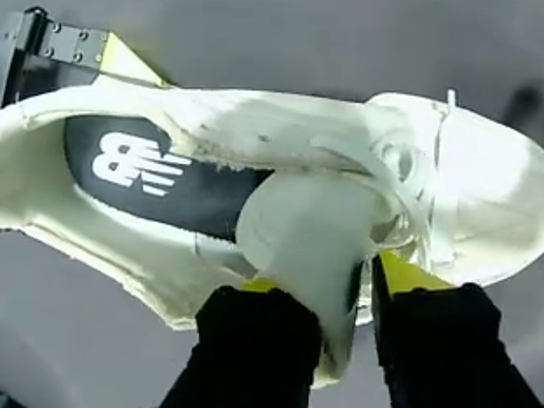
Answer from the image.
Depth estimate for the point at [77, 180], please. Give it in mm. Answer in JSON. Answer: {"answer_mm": 187}
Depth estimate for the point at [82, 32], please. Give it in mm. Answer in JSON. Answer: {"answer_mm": 169}
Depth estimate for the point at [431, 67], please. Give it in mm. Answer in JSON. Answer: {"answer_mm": 184}
